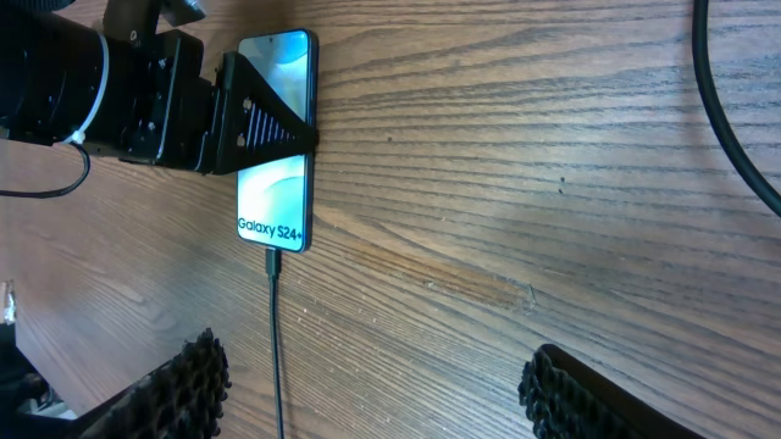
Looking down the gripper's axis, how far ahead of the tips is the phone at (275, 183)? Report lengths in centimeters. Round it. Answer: 21
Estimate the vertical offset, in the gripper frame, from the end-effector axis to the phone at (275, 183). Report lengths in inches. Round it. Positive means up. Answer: -1
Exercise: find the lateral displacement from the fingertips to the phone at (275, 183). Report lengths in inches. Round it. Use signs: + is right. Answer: -3
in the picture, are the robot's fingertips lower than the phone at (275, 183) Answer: yes
